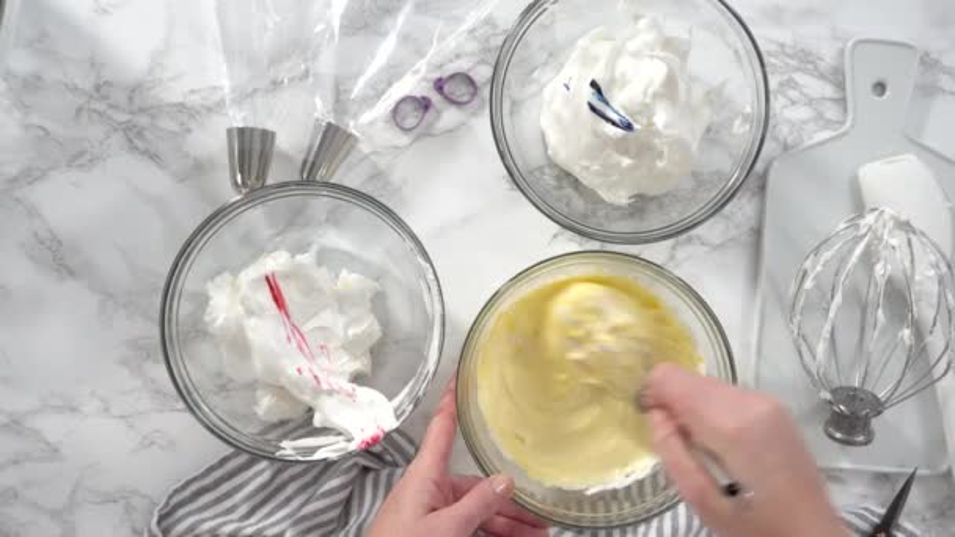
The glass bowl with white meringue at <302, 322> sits 1021 millimetres from the camera.
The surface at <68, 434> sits 1085 millimetres from the camera.
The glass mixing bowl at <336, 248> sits 1073 millimetres from the camera.
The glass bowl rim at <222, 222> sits 1036 millimetres from the camera.
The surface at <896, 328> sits 1087 millimetres from the camera.
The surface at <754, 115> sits 1057 millimetres from the camera.
